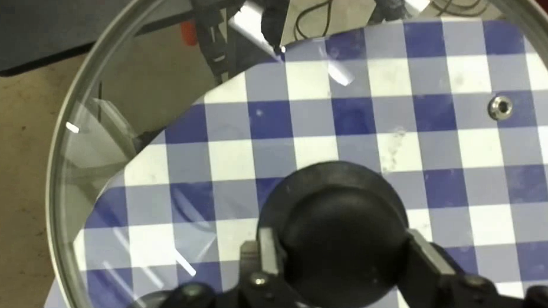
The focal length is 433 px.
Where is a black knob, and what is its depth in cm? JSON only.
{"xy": [344, 249], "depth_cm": 15.4}
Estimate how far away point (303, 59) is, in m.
0.454
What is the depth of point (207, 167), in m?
0.442
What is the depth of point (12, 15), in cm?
40.0
